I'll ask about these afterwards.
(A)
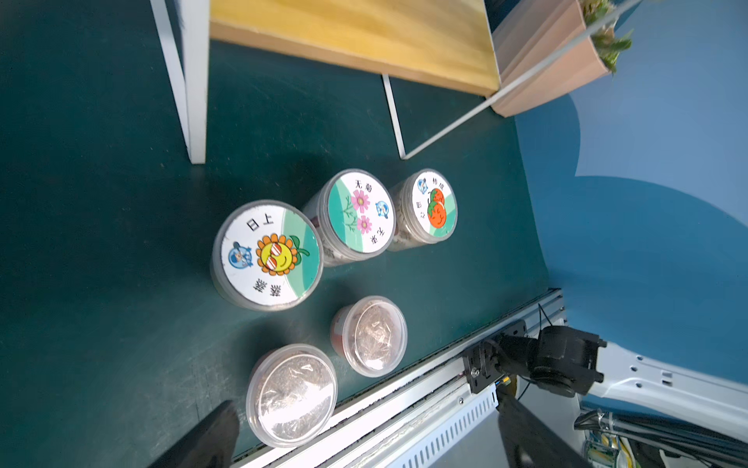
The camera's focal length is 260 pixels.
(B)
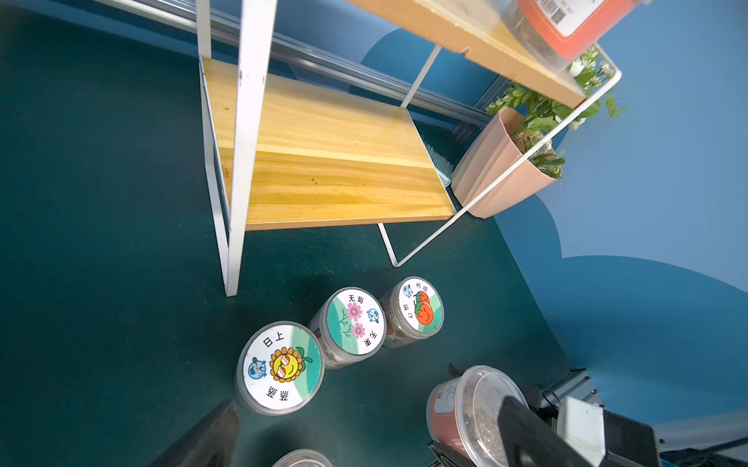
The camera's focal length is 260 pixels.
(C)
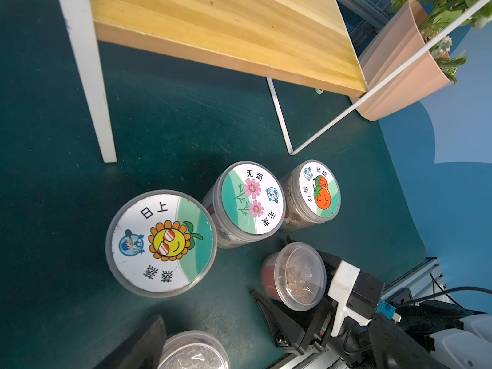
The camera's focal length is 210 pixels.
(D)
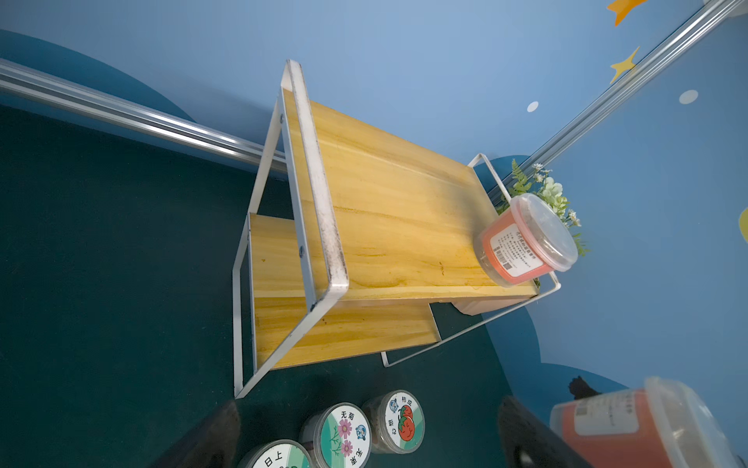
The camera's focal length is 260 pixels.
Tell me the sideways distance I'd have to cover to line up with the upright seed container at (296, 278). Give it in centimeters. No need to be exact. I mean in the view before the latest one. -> It comes to 3cm right.
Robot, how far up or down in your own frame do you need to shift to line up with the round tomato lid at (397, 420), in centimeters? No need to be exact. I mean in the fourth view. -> Approximately 31cm down.
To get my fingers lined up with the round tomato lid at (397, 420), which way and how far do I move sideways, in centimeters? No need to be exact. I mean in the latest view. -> About 4cm right, I think.
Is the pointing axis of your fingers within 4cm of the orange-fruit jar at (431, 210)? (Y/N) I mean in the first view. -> N
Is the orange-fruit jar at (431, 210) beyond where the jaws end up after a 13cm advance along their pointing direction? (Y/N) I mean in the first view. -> Y
